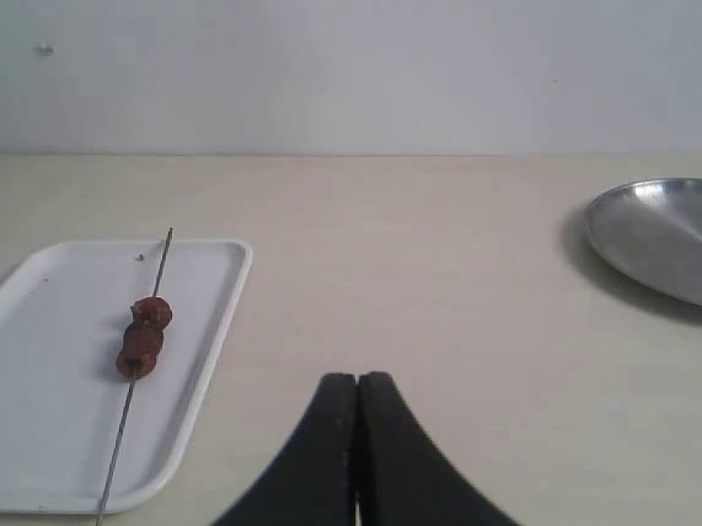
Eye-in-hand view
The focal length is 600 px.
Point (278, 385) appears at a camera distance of 38.4 centimeters.
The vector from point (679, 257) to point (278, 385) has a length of 32.4 centimeters.
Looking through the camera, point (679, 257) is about 47.4 centimeters away.
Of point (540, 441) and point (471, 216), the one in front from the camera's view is point (540, 441).
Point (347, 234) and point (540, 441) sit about 25.8 centimeters from each other.
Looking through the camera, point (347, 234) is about 53.7 centimeters away.
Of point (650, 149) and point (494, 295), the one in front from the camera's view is point (494, 295).
